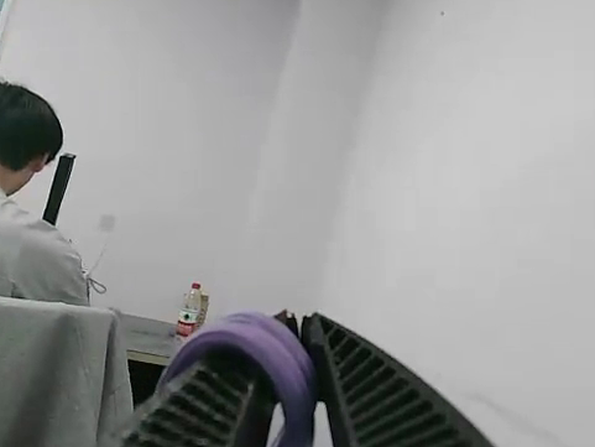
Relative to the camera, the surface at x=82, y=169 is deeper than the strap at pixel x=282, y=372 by 6.4 ft.
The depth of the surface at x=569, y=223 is 2.6 ft.
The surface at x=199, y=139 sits 6.9 ft from the camera.
